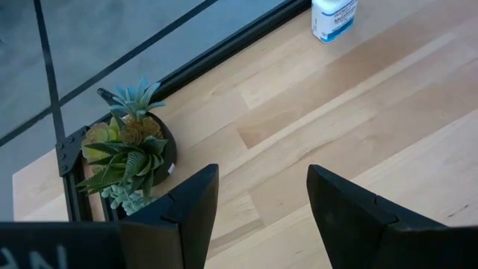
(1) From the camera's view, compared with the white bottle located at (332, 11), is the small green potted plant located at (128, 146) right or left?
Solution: left
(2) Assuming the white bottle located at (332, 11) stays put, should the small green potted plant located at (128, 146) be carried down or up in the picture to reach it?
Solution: up
